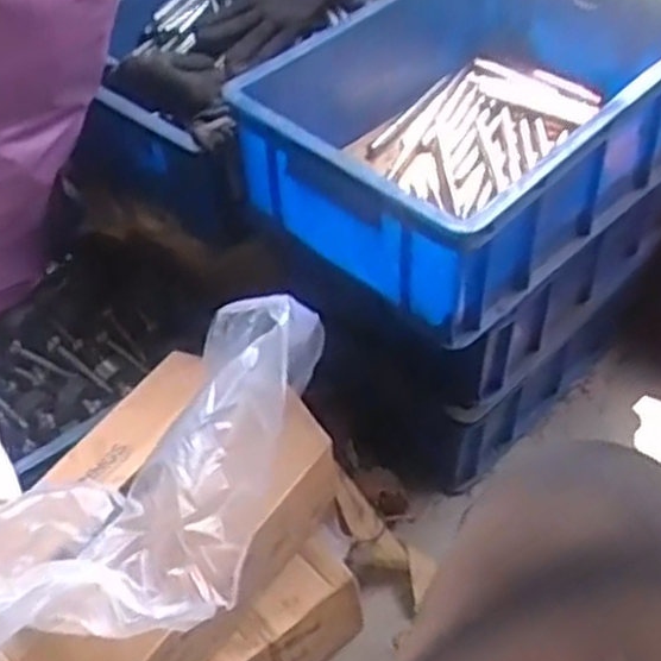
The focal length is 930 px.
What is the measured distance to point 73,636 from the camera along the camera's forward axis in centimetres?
66.2

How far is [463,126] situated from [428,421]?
1.037 ft

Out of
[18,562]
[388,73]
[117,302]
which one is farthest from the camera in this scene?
[117,302]

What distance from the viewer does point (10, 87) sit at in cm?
80.2

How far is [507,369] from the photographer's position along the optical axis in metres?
0.973

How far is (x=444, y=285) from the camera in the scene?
79.1cm

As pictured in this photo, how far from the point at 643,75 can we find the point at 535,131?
0.149 m

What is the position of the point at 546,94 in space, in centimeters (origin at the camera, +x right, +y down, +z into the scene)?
(23.1, -25.3, 104.2)

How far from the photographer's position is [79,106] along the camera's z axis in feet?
2.885

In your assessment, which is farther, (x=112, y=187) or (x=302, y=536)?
(x=112, y=187)

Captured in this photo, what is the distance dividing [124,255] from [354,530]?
1.423 ft

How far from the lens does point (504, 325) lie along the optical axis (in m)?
0.898

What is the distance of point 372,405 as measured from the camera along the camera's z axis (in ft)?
3.252

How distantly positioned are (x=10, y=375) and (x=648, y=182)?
733 mm

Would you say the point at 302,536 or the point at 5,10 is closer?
the point at 5,10

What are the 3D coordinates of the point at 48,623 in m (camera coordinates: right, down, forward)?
(-0.204, 0.212, 0.653)

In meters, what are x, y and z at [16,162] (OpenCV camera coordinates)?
(-0.292, -0.157, 0.858)

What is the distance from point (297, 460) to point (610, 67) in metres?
0.500

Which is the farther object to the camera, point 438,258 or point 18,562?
point 438,258

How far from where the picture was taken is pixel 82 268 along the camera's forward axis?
112.2cm

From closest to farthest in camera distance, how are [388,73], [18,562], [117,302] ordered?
[18,562] < [388,73] < [117,302]

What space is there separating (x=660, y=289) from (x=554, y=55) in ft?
0.978

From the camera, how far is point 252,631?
83.7 centimetres
